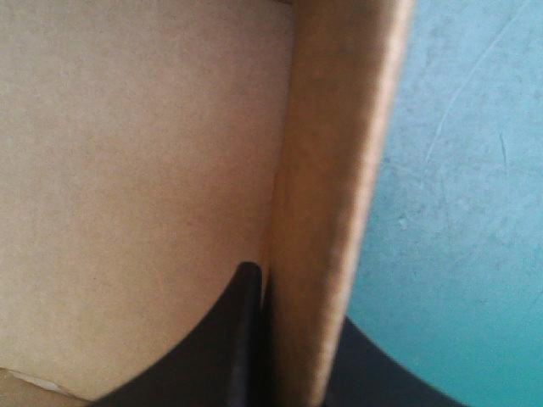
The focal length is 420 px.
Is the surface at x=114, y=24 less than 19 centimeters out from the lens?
Yes.

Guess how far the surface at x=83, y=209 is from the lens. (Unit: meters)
0.162 meters.

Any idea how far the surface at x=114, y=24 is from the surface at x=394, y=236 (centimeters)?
13.0 centimeters.

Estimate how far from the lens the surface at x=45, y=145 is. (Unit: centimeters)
15.8 centimeters.

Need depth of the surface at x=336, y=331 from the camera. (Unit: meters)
0.081 meters.

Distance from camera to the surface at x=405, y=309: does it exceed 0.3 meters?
No.

